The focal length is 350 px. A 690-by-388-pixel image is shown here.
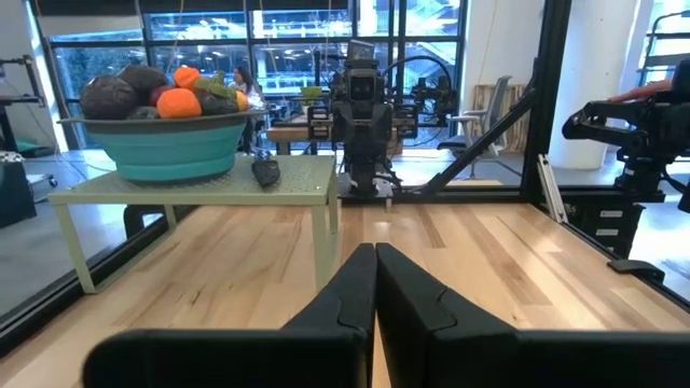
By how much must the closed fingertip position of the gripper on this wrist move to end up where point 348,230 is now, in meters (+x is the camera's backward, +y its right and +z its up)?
(-0.517, -0.007, -0.039)

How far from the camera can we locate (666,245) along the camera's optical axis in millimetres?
2336

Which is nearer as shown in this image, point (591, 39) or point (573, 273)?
point (573, 273)

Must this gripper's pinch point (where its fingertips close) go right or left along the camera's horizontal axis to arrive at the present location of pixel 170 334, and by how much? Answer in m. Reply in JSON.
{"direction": "left", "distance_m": 0.028}

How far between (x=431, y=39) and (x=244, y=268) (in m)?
4.261

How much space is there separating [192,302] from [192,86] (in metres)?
0.255

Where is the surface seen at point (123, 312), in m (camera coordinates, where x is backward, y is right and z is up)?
(-0.403, -0.261, -0.133)

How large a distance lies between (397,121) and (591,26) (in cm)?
416.2

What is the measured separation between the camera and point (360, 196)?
2.458 ft

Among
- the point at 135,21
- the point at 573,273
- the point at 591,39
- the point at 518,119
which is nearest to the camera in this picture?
the point at 573,273

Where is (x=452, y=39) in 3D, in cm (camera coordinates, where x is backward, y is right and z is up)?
(-409.1, 123.6, 186.5)

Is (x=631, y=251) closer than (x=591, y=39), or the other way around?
(x=631, y=251)

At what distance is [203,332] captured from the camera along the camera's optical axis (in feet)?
0.115

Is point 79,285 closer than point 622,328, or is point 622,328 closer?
point 622,328

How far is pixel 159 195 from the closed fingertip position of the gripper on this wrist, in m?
0.359

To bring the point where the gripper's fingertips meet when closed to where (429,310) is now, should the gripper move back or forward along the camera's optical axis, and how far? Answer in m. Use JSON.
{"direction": "back", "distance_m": 0.045}

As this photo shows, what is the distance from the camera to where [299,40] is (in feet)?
13.579

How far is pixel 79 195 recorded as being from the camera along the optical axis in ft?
1.285

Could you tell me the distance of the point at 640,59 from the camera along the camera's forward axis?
383.3 centimetres

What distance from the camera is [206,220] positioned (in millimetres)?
674

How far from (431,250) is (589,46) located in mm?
4235

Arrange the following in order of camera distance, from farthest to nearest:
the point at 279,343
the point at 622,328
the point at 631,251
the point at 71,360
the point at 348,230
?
1. the point at 631,251
2. the point at 348,230
3. the point at 622,328
4. the point at 71,360
5. the point at 279,343

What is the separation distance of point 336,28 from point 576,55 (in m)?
2.633

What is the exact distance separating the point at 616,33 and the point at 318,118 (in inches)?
170.61

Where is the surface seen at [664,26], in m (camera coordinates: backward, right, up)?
(-3.734, 3.418, 1.845)

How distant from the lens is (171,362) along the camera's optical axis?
3.5 cm

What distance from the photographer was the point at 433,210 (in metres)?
0.713
